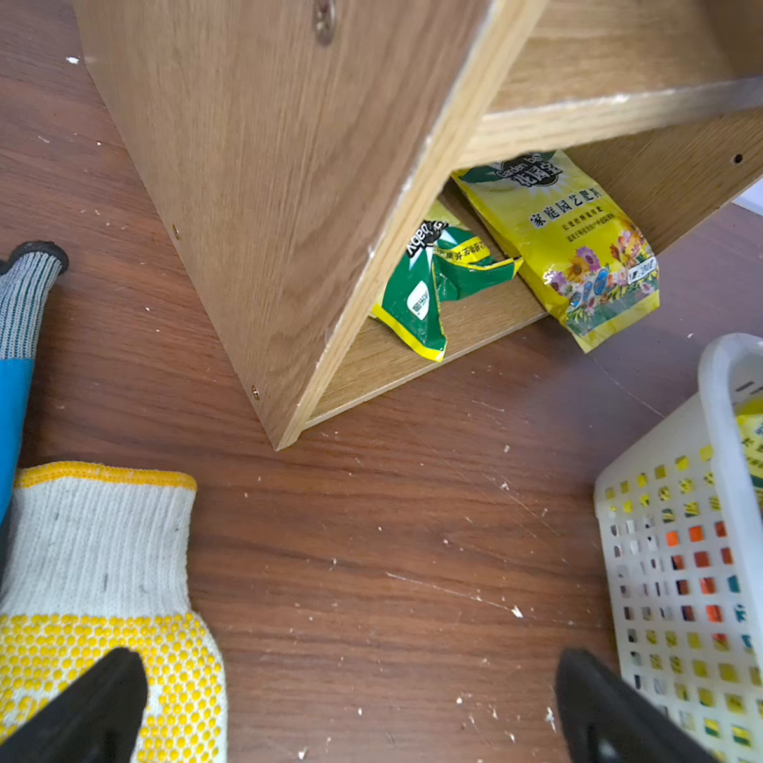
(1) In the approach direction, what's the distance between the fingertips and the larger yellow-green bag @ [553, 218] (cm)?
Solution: About 24.7 centimeters
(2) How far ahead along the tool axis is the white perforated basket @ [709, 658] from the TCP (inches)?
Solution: About 2.1 inches
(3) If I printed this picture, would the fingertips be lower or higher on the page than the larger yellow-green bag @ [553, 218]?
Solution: Lower
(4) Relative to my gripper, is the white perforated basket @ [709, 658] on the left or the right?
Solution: Right
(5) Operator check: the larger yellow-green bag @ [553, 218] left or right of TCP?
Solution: Right
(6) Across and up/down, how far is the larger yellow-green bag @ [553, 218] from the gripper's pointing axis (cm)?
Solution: Right 14.2 centimeters, then up 6.2 centimeters
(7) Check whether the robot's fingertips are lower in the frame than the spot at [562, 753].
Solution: No
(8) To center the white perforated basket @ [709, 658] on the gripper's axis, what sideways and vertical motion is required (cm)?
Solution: Right 15.6 centimeters, then down 8.3 centimeters
